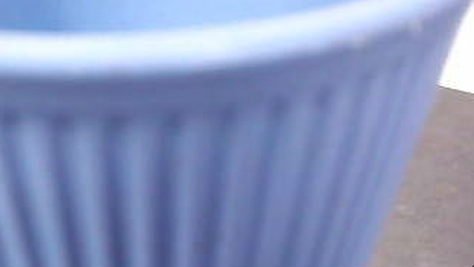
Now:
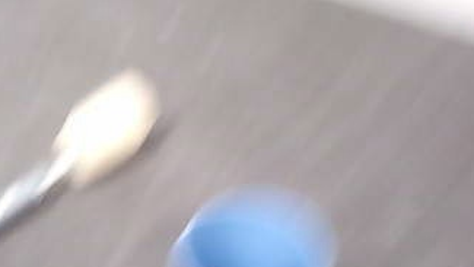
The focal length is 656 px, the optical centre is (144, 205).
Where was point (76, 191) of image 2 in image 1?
out of view
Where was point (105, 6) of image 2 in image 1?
hidden
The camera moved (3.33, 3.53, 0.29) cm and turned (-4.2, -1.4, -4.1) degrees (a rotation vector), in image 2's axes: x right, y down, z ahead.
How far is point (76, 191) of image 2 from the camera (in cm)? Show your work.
In image 1: out of view, so can't triangulate
Estimated depth ≈ 56.8 cm
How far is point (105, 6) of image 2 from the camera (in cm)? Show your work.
In image 1: hidden, so can't triangulate
Estimated depth ≈ 80.1 cm
